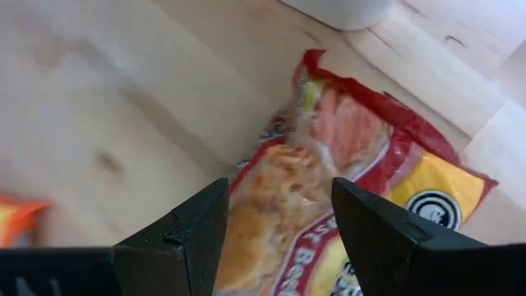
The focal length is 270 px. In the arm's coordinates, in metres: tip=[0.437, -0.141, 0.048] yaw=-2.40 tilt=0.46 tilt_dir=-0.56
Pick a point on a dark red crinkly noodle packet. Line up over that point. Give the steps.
Dark red crinkly noodle packet: at (325, 189)
Going straight down, the gripper lands at: (287, 191)
Gap right in the picture ≈ 0.016 m
Gap up in the picture ≈ 0.001 m
Picture right, in the arm's axes = (cos(yaw), sin(yaw)) = (cos(-2.40), sin(-2.40)) = (-0.737, -0.675)
Picture up, in the arm's axes = (-sin(yaw), cos(yaw)) = (0.675, -0.737)
Move = gap right * picture right + gap up * picture up = 0.016 * (-0.737, -0.675) + 0.001 * (0.675, -0.737) = (-0.011, -0.012) m
Target = tip + move = (0.437, -0.141) + (-0.011, -0.012) = (0.426, -0.153) m
Distance to move = sqrt((-0.011)^2 + (-0.012)^2) = 0.016 m
Lined up before the move (within 0.02 m)? 0.016 < 0.02, so yes
